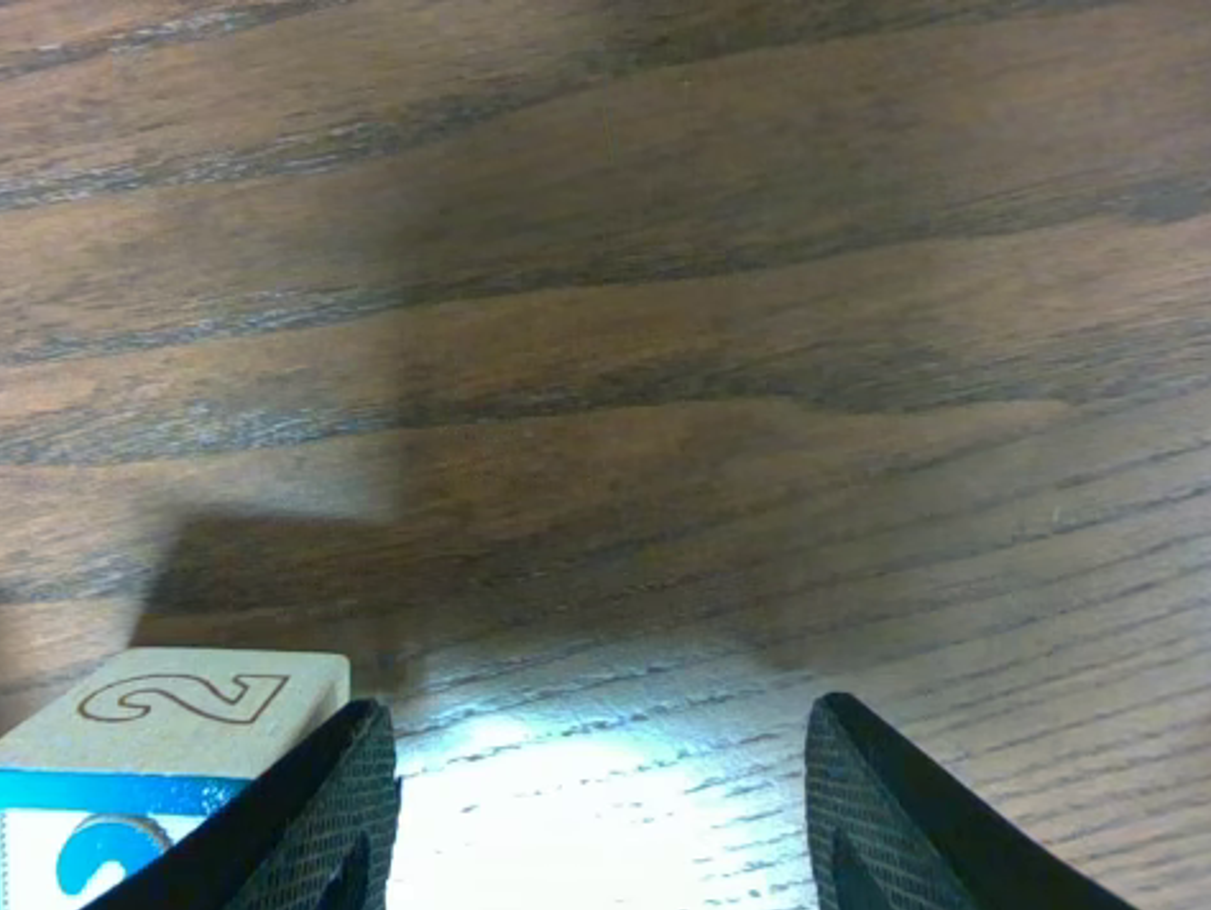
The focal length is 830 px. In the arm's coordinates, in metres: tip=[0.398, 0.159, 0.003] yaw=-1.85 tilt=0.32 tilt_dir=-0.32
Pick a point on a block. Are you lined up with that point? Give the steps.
Block: pixel (106, 778)
Where the gripper would land: (587, 713)
Error right in the image ≈ -0.046 m
Error up in the image ≈ 0.007 m (measured in the arm's xy plane; from this camera angle, the point appears below the landing spot)
Image right, in the arm's axes = (cos(yaw), sin(yaw)) = (cos(-1.85), sin(-1.85)) = (-0.276, -0.961)
Image up, in the arm's axes = (-sin(yaw), cos(yaw)) = (0.961, -0.276)
Move = error right × image right + error up × image up = -0.046 × (-0.276, -0.961) + 0.007 × (0.961, -0.276) = (0.019, 0.042) m
New position = tip + move = (0.398, 0.159) + (0.019, 0.042) = (0.417, 0.201) m
Distance to move = √(0.019² + 0.042²) = 0.046 m
Lined up (within 0.02 m)? 0.046 ≥ 0.02, so no
